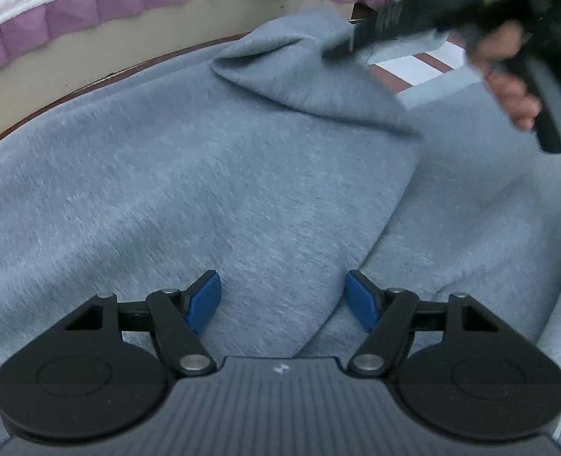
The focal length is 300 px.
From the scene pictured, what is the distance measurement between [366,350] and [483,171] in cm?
25.4

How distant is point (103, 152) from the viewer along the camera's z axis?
8.09 inches

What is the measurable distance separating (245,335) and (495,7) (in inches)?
8.43

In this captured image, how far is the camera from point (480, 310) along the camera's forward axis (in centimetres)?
7.8

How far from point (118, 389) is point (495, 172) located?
322 millimetres

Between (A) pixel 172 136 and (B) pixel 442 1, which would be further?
(A) pixel 172 136

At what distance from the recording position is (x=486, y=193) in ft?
0.705

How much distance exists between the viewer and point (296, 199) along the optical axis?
0.628 ft

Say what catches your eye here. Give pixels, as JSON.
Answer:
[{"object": "grey garment", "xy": [205, 185]}]

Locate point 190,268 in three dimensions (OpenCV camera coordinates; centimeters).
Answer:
(-5.0, 2.3, 16.1)

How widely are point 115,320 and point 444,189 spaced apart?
0.237 meters

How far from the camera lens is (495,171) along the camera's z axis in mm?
235

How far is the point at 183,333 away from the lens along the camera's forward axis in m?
0.074

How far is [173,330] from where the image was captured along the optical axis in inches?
2.95

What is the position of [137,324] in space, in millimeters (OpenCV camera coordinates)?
(-48, 34, 89)

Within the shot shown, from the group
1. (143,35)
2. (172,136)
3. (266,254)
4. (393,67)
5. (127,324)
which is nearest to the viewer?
(127,324)

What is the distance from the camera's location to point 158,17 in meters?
0.266

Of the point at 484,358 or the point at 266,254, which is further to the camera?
the point at 266,254
